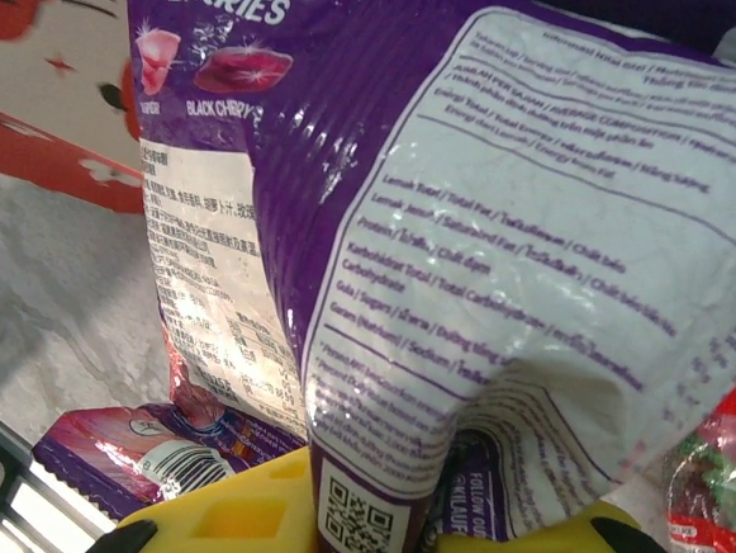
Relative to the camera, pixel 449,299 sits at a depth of 2 inches.
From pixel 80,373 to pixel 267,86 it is 13 inches.
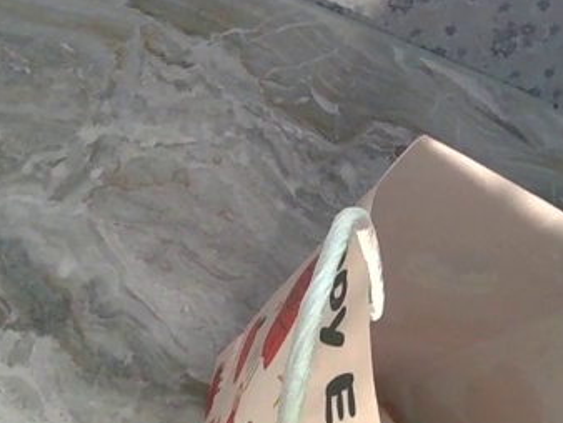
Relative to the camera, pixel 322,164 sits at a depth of 21 inches.
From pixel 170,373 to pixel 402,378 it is 6 inches.
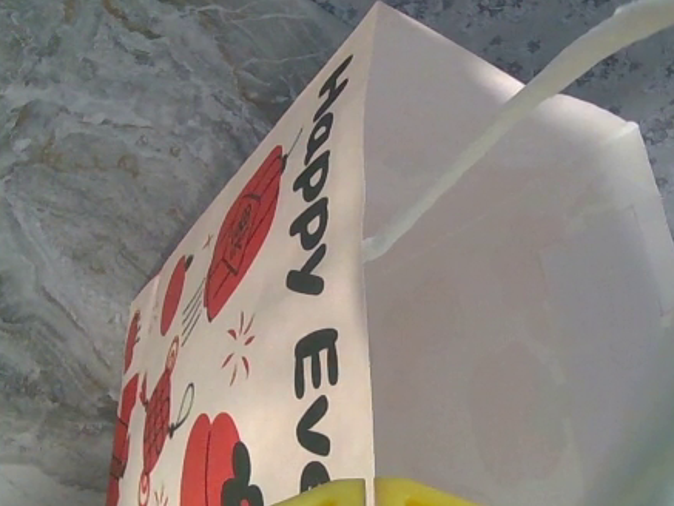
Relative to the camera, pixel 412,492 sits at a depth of 3 inches.
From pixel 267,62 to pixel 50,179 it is 8 inches.
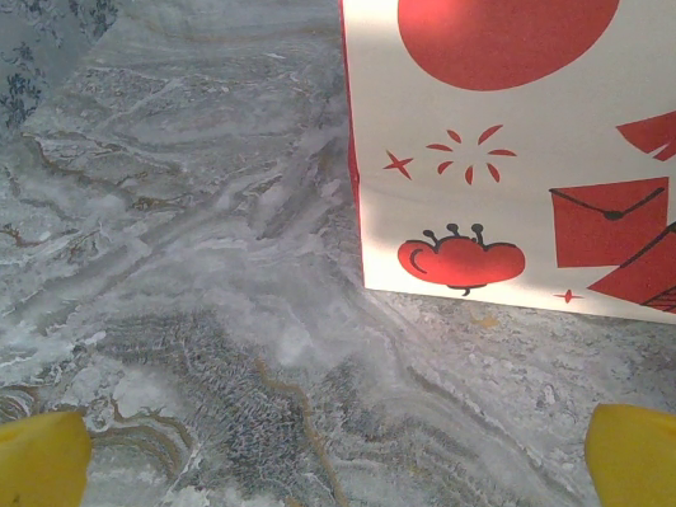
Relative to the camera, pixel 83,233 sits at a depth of 8 inches.
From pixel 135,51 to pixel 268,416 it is 10 inches.
